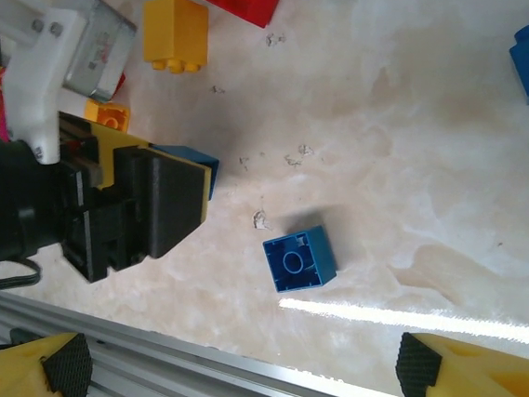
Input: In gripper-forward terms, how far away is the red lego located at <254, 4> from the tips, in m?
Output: 0.168m
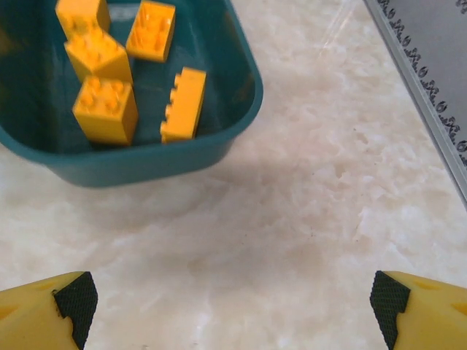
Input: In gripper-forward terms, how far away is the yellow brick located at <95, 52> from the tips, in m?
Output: 0.160m
